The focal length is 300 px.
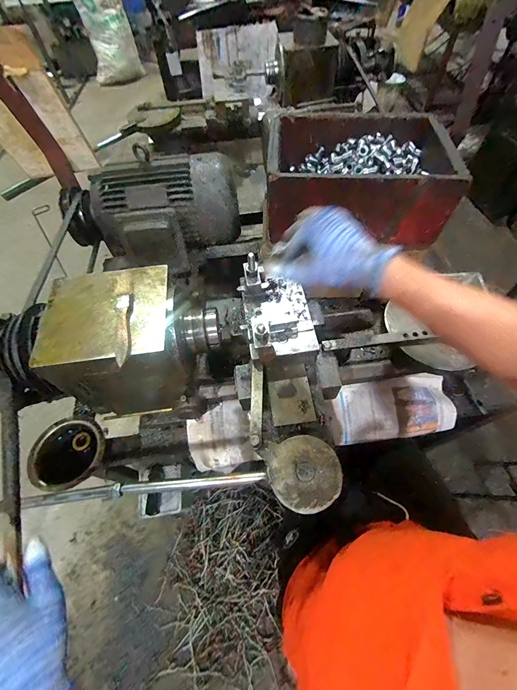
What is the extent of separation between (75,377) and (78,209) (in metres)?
0.445

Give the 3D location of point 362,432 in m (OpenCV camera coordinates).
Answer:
(0.210, 0.178, 0.601)

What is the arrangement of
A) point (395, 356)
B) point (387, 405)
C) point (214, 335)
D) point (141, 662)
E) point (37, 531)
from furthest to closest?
1. point (37, 531)
2. point (141, 662)
3. point (387, 405)
4. point (395, 356)
5. point (214, 335)

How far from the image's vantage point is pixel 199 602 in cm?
102.4

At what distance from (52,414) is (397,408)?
2.946ft

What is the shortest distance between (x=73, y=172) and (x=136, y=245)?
0.402 metres

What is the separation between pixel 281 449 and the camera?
43.7 cm

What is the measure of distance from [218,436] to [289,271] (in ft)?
1.316

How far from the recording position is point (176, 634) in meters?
0.988

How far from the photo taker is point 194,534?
1.108 m

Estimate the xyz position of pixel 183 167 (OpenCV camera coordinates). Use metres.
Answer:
(-0.156, -0.367, 0.614)

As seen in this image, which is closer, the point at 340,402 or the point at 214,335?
the point at 214,335

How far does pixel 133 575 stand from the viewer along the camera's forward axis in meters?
1.090

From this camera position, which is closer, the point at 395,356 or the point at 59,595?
the point at 59,595

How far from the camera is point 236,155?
137.1 cm

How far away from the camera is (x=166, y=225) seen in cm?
57.9

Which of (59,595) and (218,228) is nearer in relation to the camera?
(59,595)

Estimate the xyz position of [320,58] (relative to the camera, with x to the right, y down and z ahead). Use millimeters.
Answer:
(204, -938, 972)

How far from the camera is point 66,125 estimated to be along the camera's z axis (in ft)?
2.244

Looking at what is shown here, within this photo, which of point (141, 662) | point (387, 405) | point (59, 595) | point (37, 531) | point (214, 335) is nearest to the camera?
point (59, 595)

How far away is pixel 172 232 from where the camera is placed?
594 millimetres

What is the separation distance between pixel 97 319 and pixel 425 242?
0.641 m

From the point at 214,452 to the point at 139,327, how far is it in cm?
33.5
